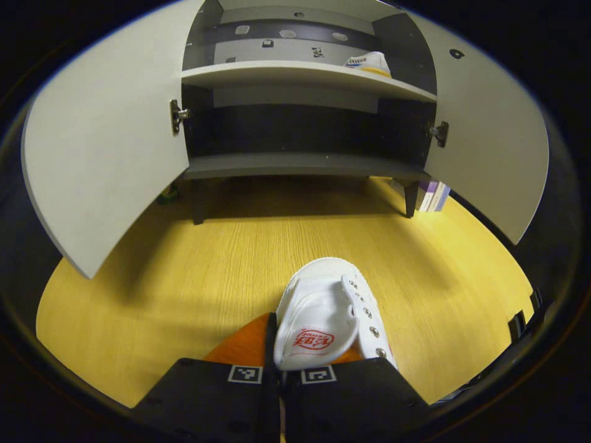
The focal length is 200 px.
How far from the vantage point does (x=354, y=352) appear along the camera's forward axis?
3.11 inches

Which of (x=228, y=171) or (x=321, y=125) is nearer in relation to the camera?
(x=228, y=171)

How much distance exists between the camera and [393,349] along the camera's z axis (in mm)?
175

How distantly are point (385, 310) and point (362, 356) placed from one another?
0.188 meters

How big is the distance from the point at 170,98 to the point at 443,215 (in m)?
0.672

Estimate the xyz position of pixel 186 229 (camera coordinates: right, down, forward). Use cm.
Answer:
(-22.1, 1.7, 35.7)

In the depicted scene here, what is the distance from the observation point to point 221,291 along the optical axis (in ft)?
0.810

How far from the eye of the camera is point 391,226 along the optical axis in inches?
15.42

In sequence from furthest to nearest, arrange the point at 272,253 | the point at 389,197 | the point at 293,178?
1. the point at 293,178
2. the point at 389,197
3. the point at 272,253

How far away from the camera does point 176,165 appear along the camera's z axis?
0.798 ft

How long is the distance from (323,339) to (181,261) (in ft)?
0.930

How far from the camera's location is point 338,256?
0.317m

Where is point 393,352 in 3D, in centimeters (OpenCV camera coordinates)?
(12.6, 18.4, 17.0)

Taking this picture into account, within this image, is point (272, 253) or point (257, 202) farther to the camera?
point (257, 202)

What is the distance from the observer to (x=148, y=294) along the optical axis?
0.718ft

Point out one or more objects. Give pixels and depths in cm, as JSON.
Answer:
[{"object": "yellow wood-grain floor", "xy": [183, 277], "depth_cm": 25.9}, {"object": "open shoe cabinet", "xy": [306, 166], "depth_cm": 29.8}]

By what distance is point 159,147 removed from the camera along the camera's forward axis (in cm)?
19.0

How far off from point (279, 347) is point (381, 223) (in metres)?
0.374
